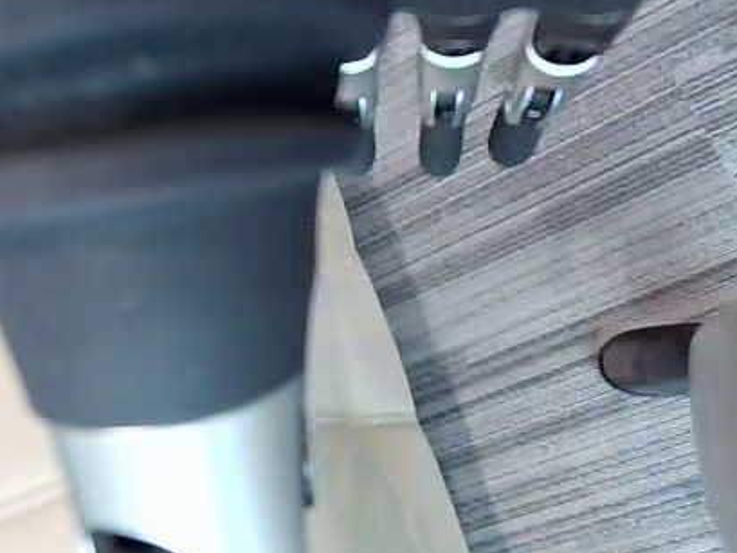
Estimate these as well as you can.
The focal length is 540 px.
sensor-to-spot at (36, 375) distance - 5.1 cm
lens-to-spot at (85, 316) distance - 4.7 cm
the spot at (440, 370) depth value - 61.4 cm
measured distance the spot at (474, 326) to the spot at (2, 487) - 45.8 cm
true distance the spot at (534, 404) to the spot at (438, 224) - 23.2 cm
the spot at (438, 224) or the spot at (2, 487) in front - the spot at (2, 487)
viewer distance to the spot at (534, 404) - 57.3 cm
